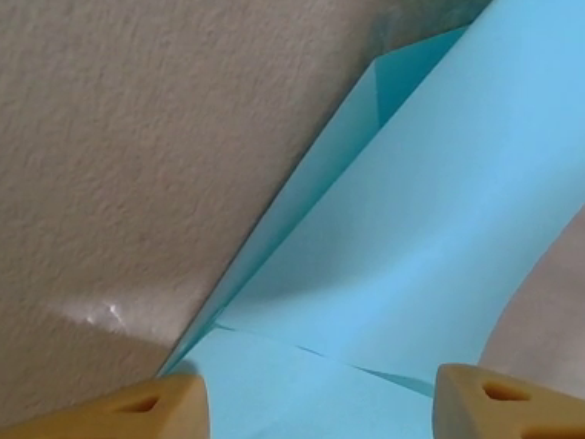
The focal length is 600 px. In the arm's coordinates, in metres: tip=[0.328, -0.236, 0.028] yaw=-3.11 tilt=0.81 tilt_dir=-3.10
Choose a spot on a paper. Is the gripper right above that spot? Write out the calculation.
Paper: pixel (476, 135)
Where the gripper would land: (266, 358)
Error right in the picture: about 0.053 m
Error up in the picture: about 0.027 m
Picture right, in the arm's axes = (cos(yaw), sin(yaw)) = (cos(-3.11), sin(-3.11)) = (-1.000, -0.032)
Picture up, in the arm's axes = (-sin(yaw), cos(yaw)) = (0.032, -1.000)
Move = error right * picture right + error up * picture up = 0.053 * (-1.000, -0.032) + 0.027 * (0.032, -1.000) = (-0.052, -0.029) m
Target = tip + move = (0.328, -0.236) + (-0.052, -0.029) = (0.276, -0.265) m
Length of the move = sqrt((-0.052)^2 + (-0.029)^2) = 0.060 m
Lined up (within 0.02 m)? 0.060 >= 0.02, so no
